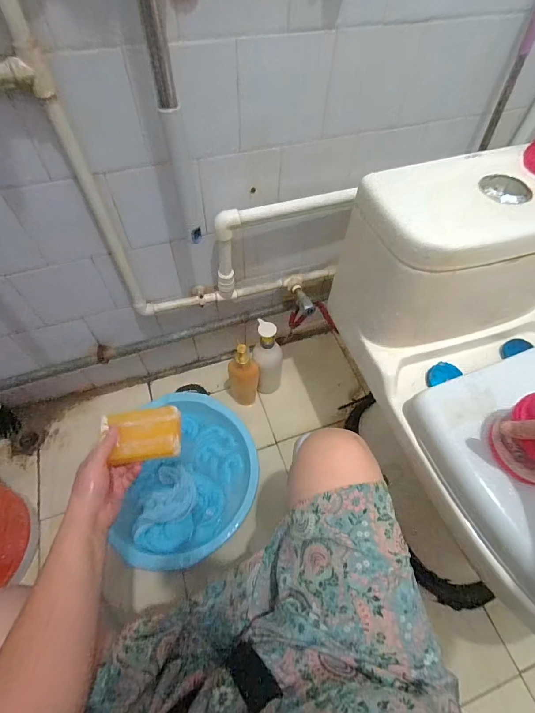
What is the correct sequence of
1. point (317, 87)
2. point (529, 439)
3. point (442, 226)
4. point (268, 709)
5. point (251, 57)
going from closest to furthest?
point (268, 709)
point (529, 439)
point (442, 226)
point (251, 57)
point (317, 87)

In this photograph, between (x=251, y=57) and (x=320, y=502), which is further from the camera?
(x=251, y=57)

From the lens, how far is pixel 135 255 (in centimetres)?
67.7

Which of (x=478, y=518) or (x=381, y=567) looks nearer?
(x=381, y=567)

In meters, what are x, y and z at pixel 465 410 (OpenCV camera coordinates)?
(0.287, 0.078, 0.502)

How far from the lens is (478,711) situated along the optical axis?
0.679 metres

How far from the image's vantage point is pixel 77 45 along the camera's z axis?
1.391 feet

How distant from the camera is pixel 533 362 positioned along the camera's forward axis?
0.559m

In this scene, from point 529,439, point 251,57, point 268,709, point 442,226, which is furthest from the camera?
point 251,57

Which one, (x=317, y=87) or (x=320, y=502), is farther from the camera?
(x=317, y=87)

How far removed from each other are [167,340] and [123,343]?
0.110 meters

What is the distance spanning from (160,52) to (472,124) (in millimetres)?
641

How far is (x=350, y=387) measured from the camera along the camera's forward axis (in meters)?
1.035

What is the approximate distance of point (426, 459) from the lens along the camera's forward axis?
521 mm

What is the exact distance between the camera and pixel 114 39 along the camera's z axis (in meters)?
0.435

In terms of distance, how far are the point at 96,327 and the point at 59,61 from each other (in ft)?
1.698

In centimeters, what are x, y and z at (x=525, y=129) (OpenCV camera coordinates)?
(54.0, -47.5, 72.7)

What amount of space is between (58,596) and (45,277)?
0.551 meters

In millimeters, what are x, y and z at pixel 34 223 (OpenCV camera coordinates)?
(-387, -221, 576)

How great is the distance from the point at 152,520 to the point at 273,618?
36.4 cm

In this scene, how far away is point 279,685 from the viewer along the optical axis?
0.326 metres

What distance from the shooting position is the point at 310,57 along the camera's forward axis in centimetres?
52.6

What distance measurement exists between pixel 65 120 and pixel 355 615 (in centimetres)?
71.0
